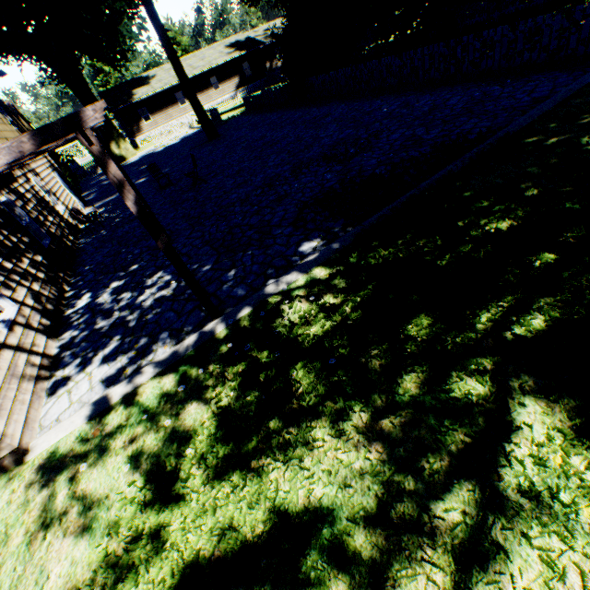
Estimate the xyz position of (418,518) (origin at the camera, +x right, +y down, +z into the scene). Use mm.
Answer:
(957, 1726, 2277)

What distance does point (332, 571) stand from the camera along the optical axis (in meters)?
2.22

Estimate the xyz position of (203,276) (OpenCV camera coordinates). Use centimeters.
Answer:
(-198, -41, 638)

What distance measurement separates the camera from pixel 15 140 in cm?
301

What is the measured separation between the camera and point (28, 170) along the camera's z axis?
12195 millimetres

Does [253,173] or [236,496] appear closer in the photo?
[236,496]

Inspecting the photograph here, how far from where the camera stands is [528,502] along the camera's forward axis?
7.02 ft

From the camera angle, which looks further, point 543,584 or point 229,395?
point 229,395

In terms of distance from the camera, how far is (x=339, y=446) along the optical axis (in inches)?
113

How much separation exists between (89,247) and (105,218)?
3446mm

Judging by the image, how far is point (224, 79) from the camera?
39156 mm

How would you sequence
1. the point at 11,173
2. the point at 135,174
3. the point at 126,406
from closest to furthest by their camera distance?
1. the point at 126,406
2. the point at 11,173
3. the point at 135,174

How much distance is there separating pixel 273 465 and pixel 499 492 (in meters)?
1.91

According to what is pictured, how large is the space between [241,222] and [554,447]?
7.25 meters

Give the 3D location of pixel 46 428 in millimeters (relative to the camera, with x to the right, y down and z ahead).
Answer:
(-3760, 2016, 4465)

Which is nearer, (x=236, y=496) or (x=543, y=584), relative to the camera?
(x=543, y=584)

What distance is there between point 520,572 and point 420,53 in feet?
49.2

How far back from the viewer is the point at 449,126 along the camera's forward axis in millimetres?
7957

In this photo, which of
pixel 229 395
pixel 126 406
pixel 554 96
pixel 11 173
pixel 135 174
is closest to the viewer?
pixel 229 395

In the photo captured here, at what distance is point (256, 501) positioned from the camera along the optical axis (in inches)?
108

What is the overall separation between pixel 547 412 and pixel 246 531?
9.15 ft

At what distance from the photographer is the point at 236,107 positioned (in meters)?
33.9

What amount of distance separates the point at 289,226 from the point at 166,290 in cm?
307
